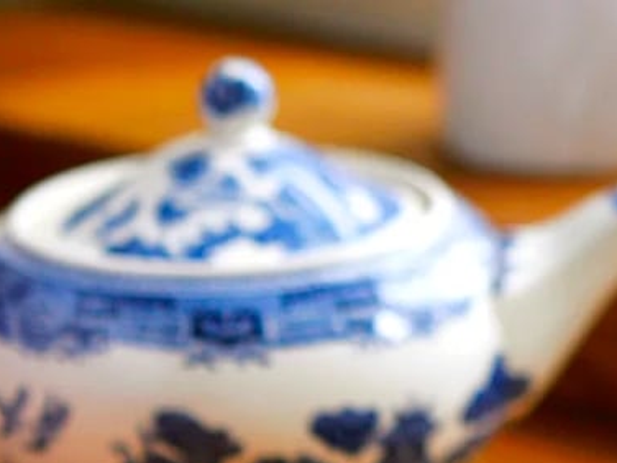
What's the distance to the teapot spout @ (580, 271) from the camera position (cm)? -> about 63.4 centimeters
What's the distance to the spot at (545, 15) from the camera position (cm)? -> about 78.5 centimeters
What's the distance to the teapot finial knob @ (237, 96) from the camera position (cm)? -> about 61.8 centimeters
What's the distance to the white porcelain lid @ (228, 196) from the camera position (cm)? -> about 61.0 centimeters
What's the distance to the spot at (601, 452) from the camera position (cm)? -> about 72.4 centimeters
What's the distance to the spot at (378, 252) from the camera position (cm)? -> about 60.5 centimeters
